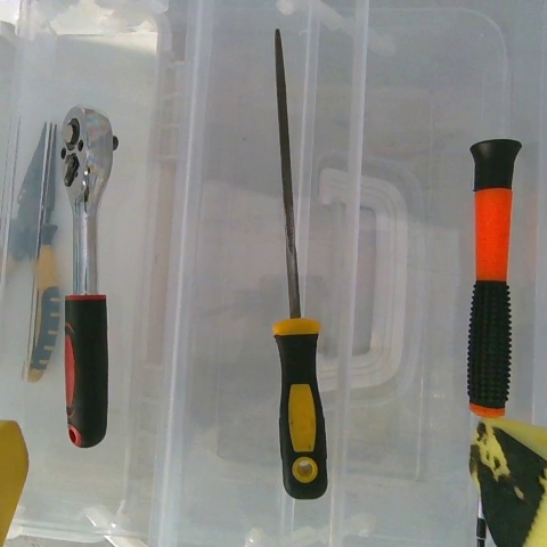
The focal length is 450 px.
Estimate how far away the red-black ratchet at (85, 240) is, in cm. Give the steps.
Actual size: about 14.7 cm
Endpoints: (78, 445), (90, 108)
Size in pixels = sqrt((90 - 78)^2 + (445 - 108)^2) = 337 px
Depth = focal length * actual size / size in pixels = 450 * 14.7 / 337 = 19.6 cm
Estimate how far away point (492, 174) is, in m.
0.15
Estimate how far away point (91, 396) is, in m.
0.19
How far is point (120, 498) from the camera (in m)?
0.28
